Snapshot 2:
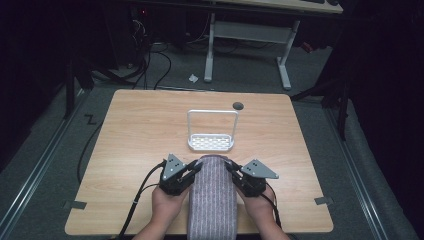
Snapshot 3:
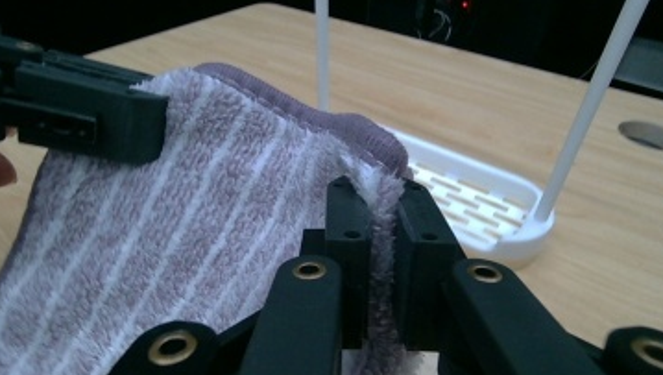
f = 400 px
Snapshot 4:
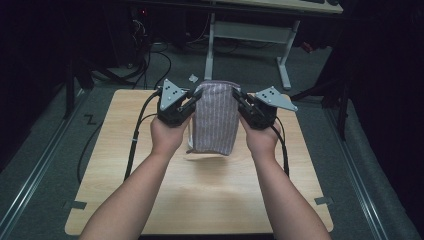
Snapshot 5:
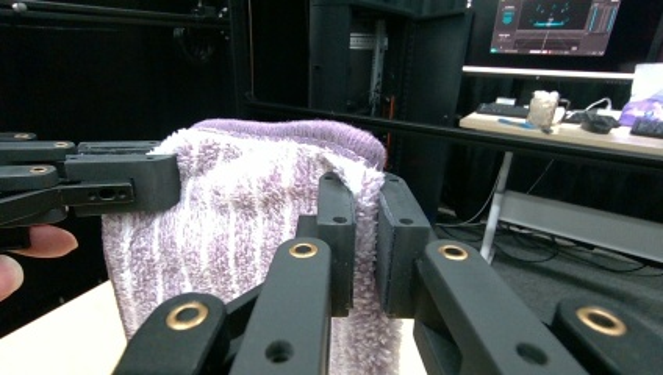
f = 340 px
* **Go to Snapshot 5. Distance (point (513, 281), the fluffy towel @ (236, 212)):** 1.69 meters
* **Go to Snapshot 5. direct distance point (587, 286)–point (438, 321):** 1.86 meters
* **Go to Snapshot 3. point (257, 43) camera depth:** 0.51 meters
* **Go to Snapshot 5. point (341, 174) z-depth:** 0.10 meters
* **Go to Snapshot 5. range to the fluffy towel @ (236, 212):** 0.12 meters
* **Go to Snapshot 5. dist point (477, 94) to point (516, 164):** 0.45 meters
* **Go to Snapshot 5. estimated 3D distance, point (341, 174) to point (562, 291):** 1.75 meters
